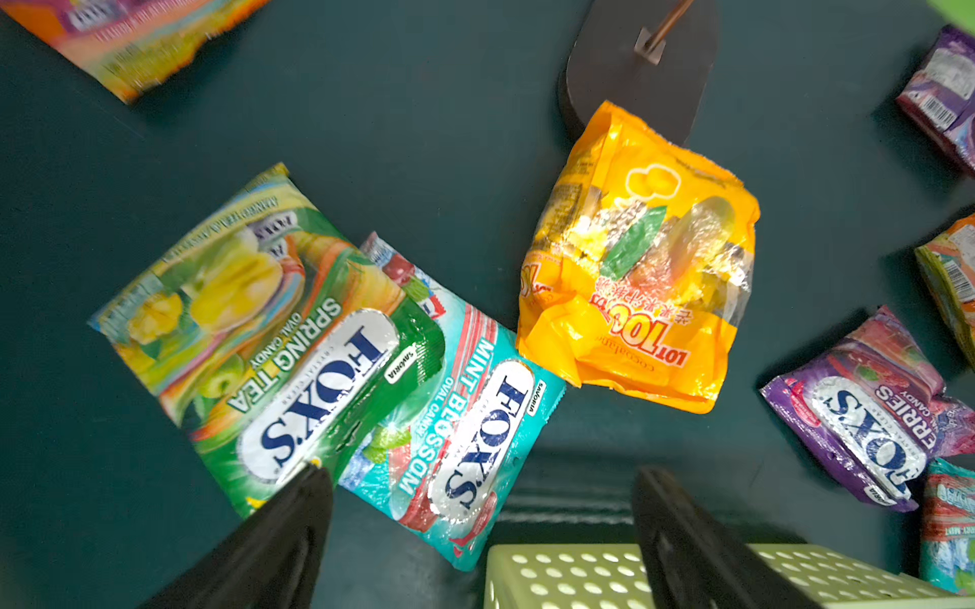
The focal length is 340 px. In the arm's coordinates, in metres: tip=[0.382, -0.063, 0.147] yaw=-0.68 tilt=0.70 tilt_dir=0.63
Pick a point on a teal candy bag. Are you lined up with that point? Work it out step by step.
Teal candy bag: pixel (434, 468)
Going straight down, the gripper lands at: (442, 425)
Error right in the image ≈ -0.003 m
Error up in the image ≈ -0.023 m
Image right, in the arm's axes = (cos(yaw), sin(yaw)) = (cos(-0.68), sin(-0.68)) = (0.778, -0.629)
Image up, in the arm's axes = (-sin(yaw), cos(yaw)) = (0.629, 0.778)
Move = error right · image right + error up · image up = -0.003 · (0.778, -0.629) + (-0.023) · (0.629, 0.778) = (-0.017, -0.016) m
Goal = tip + move = (0.382, -0.063) + (-0.017, -0.016) = (0.365, -0.079) m
Length of the move = √((-0.017)² + (-0.016)²) = 0.023 m
Lined up (within 0.02 m)? 0.023 ≥ 0.02, so no
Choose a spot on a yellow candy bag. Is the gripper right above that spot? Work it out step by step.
Yellow candy bag: pixel (641, 255)
Going straight down, the gripper lands at: (442, 425)
Error right in the image ≈ 0.123 m
Error up in the image ≈ 0.098 m
Image right, in the arm's axes = (cos(yaw), sin(yaw)) = (cos(-0.68), sin(-0.68)) = (0.778, -0.629)
Image up, in the arm's axes = (-sin(yaw), cos(yaw)) = (0.629, 0.778)
Move = error right · image right + error up · image up = 0.123 · (0.778, -0.629) + 0.098 · (0.629, 0.778) = (0.157, -0.001) m
Goal = tip + move = (0.382, -0.063) + (0.157, -0.001) = (0.539, -0.064) m
Length of the move = √(0.157² + (-0.001)²) = 0.157 m
Lined up (within 0.02 m)? 0.157 ≥ 0.02, so no
